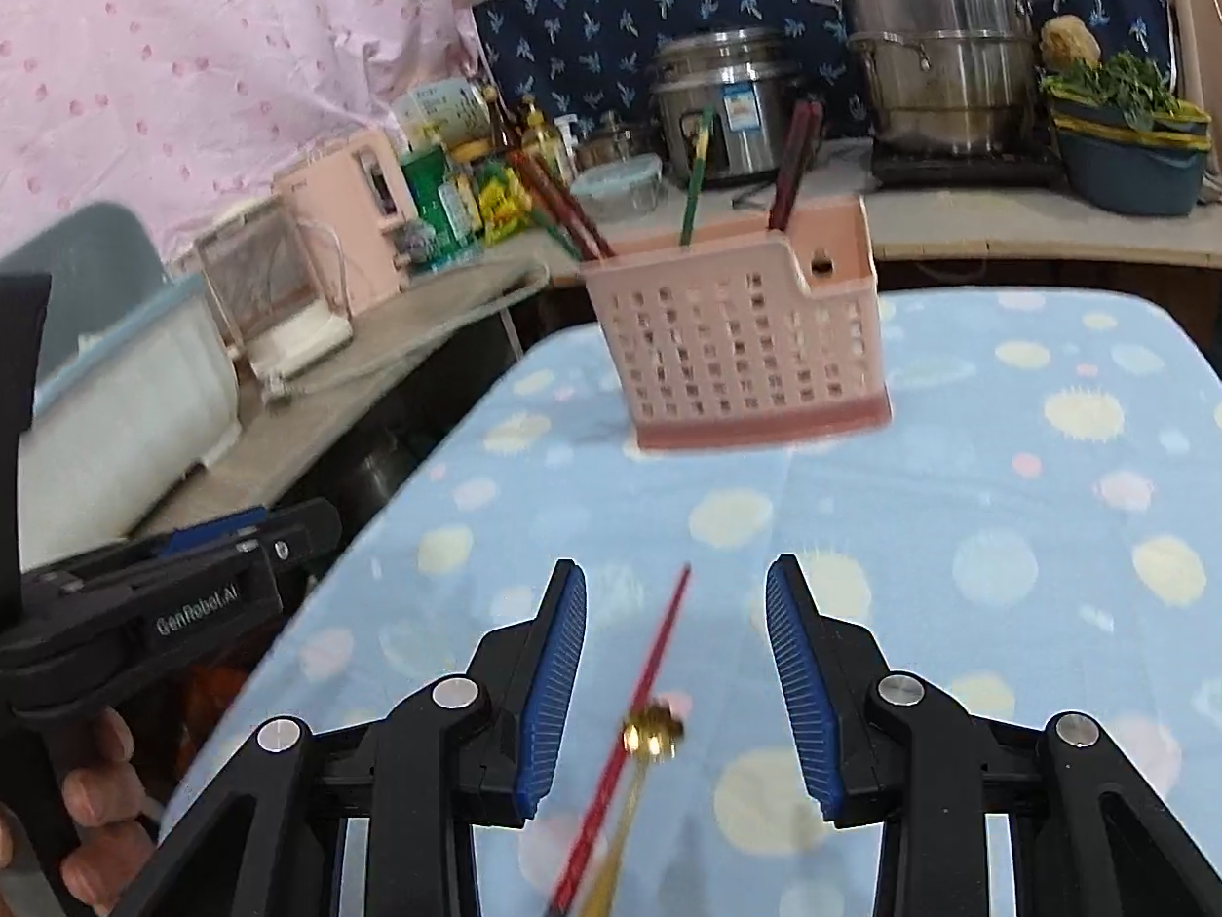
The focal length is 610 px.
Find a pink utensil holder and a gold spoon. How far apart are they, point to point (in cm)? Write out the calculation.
Pink utensil holder: pixel (749, 334), depth: about 37.5 cm
Gold spoon: pixel (652, 730), depth: about 24.6 cm
Offset in the image plane: about 20.2 cm
Depth offset = 37.5 - 24.6 = 12.9 cm
Distance = sqrt(offset in the image plane^2 + depth offset^2) = sqrt(20.2^2 + 12.9^2) = 24.0 cm
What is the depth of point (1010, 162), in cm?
66.9
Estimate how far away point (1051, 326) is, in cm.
45.1
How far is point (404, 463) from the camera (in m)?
0.721
